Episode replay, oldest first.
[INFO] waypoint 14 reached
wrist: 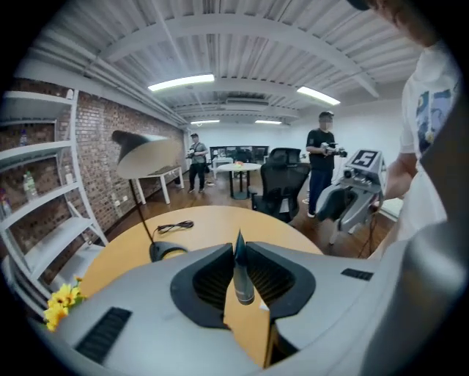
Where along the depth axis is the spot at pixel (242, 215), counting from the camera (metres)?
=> 0.65 metres.
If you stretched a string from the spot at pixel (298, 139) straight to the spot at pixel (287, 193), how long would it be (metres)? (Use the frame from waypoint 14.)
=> 4.69 metres.
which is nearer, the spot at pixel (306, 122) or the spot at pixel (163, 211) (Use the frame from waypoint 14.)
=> The spot at pixel (163, 211).
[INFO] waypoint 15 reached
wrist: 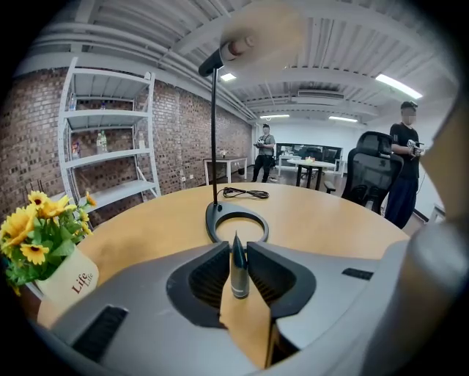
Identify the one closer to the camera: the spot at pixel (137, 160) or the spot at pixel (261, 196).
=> The spot at pixel (261, 196).
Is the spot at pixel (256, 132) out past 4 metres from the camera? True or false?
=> True.
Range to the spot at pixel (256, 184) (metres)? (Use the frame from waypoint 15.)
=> 0.64 metres.
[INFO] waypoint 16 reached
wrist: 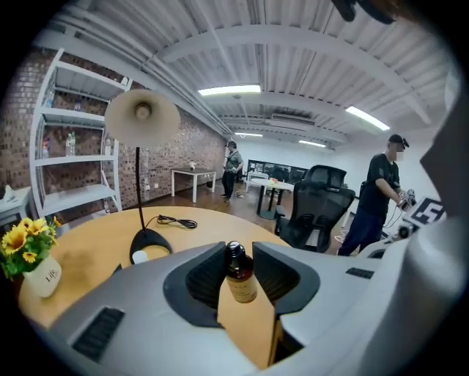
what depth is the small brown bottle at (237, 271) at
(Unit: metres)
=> 0.09 metres.
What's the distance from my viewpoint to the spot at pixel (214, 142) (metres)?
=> 4.73 metres.
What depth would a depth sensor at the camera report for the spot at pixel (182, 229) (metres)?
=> 0.45 metres.
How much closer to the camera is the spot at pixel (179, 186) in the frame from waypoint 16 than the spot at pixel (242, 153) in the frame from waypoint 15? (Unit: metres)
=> 1.93 metres.
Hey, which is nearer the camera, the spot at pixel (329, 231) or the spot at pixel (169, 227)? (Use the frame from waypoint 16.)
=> The spot at pixel (169, 227).
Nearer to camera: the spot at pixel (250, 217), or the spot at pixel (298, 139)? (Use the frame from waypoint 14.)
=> The spot at pixel (250, 217).
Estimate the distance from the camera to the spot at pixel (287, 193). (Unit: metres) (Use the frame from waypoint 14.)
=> 1.10 metres.
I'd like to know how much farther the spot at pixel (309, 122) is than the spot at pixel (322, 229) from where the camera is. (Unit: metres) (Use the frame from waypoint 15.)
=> 3.75 metres.
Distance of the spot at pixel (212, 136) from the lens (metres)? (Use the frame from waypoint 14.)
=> 4.99 metres.
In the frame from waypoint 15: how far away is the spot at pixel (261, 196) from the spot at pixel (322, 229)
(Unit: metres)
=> 0.26 metres.
